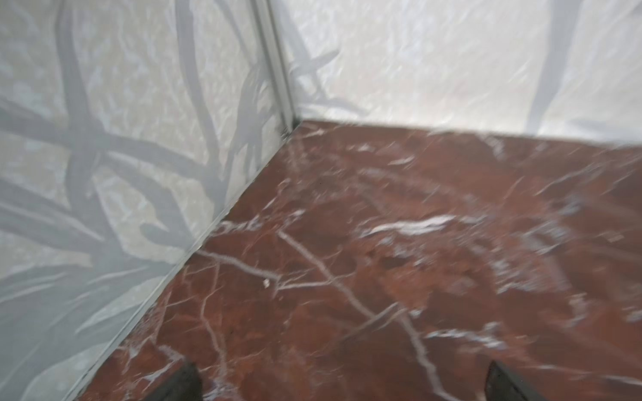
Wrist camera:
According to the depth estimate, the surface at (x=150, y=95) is 33.0cm from the camera.
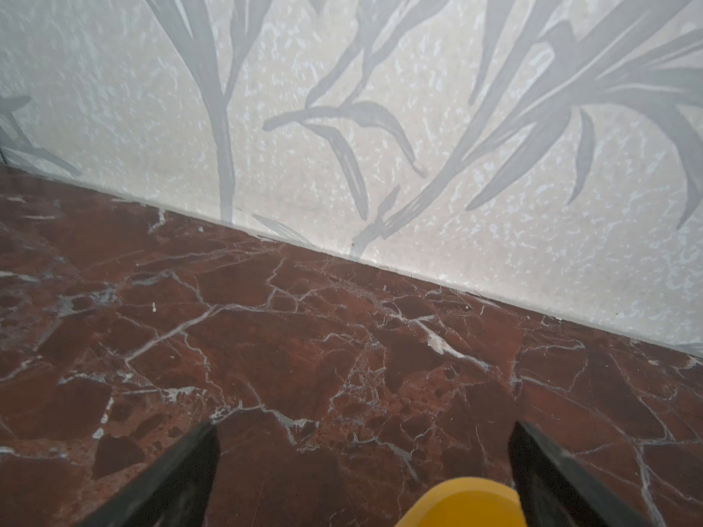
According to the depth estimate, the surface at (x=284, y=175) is 41.2cm from the camera.
